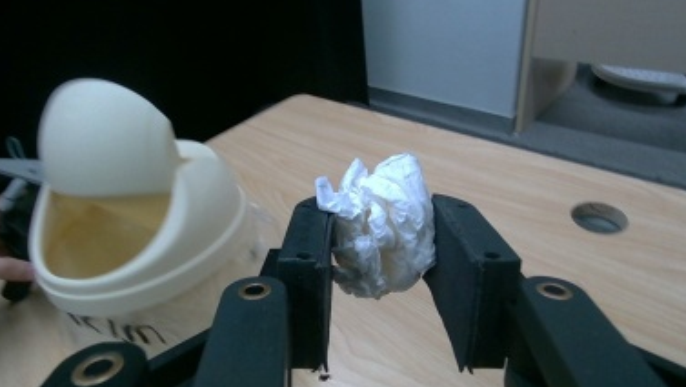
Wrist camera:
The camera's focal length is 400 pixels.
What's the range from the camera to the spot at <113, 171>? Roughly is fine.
I'd estimate 9 inches.

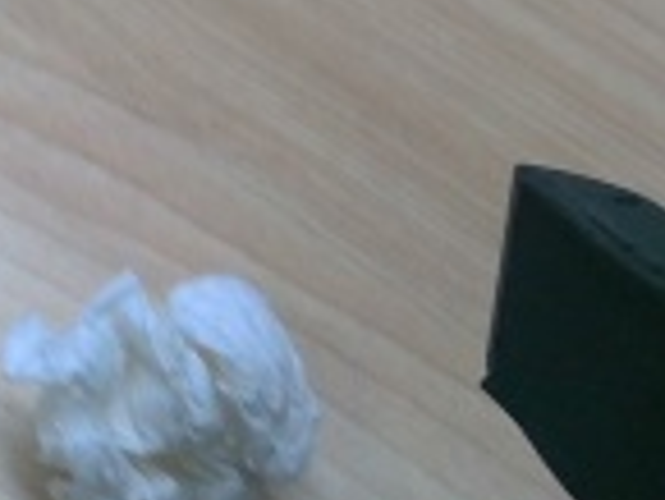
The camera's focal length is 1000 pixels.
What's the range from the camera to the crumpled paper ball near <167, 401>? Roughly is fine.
I'd estimate 5 inches.

